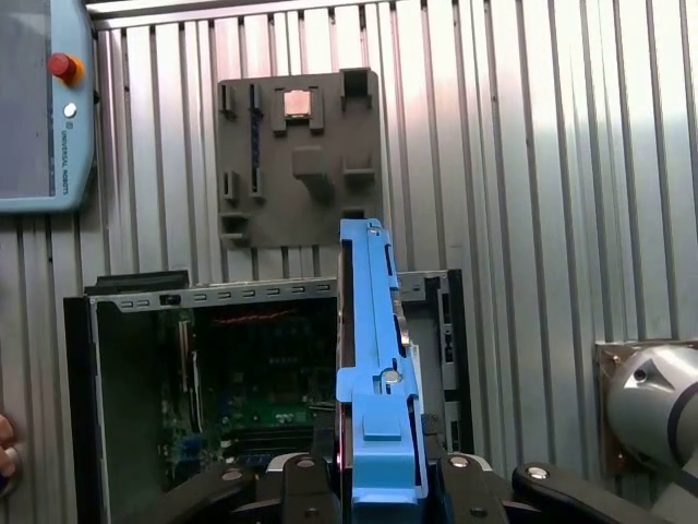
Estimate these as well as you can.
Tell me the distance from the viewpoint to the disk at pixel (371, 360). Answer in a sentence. The disk at pixel (371, 360) lies at roughly 14.6 cm from the camera.
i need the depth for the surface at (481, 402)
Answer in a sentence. Measured from the camera, the surface at (481, 402) is 54.3 cm away.
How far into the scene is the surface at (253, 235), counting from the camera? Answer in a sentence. The surface at (253, 235) appears at a camera distance of 55.5 cm.
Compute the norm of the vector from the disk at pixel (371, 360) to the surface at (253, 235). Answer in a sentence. The surface at (253, 235) lies at a distance from the disk at pixel (371, 360) of about 43.4 cm.
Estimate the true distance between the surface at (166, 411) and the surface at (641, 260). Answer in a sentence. Measured in 3D, the distance from the surface at (166, 411) to the surface at (641, 260) is 62.6 cm.
